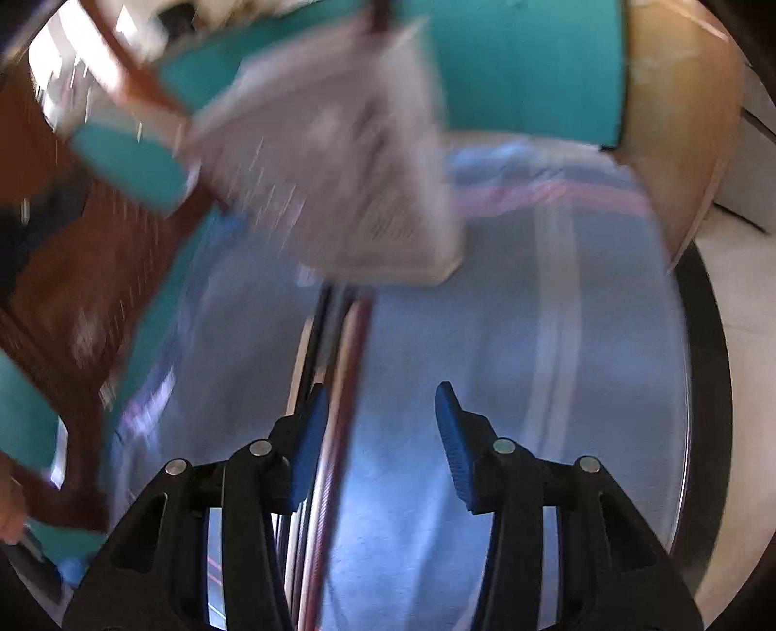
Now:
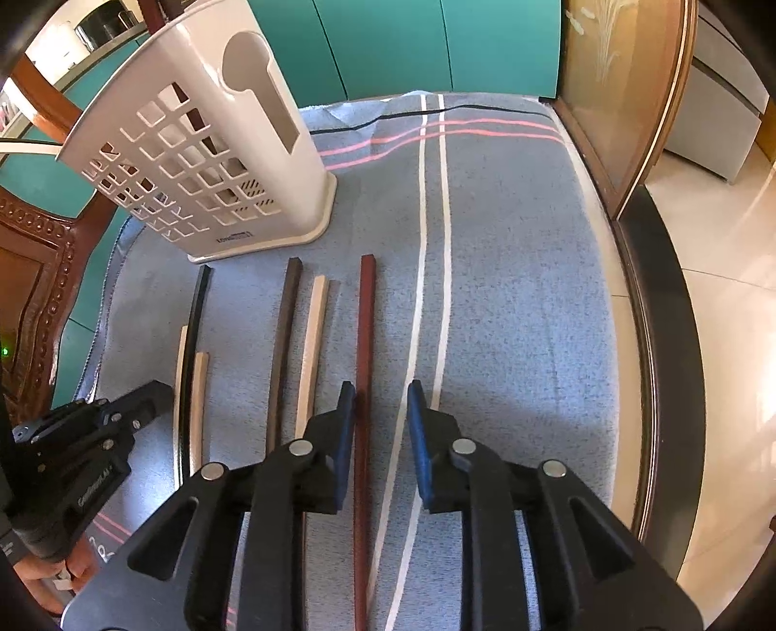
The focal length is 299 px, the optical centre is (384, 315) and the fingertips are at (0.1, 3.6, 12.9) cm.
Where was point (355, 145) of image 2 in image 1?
[478, 195]
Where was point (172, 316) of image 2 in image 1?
[278, 332]
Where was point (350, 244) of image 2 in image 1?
[479, 290]
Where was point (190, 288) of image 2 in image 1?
[302, 306]
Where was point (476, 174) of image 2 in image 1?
[587, 242]
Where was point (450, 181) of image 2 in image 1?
[567, 246]
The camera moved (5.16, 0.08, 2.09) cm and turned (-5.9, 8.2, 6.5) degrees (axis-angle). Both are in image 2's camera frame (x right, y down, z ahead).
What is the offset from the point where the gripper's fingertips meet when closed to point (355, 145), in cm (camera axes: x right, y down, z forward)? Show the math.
In image 1: (478, 195)
Lens distortion: too large to triangulate
Depth ~ 19.8 cm
Right of the camera ~ -2.2 cm
Down from the camera ~ -12.8 cm
From the fingertips = (right, down, depth) - fingertips = (-2.2, -12.8, 19.8) - (0.1, 3.6, 12.9) = (-2.3, -16.4, 6.9) cm
Would the fingertips close on that exact spot? no
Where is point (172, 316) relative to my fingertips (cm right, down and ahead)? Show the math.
In image 1: (278, 332)
Lens distortion: too large to triangulate
Depth ~ 18.8 cm
Right of the camera ~ -16.3 cm
Down from the camera ~ 0.1 cm
From the fingertips = (right, down, depth) - fingertips = (-16.3, 0.1, 18.8) - (0.1, 3.6, 12.9) = (-16.4, -3.5, 5.9) cm
Would the fingertips close on that exact spot? no
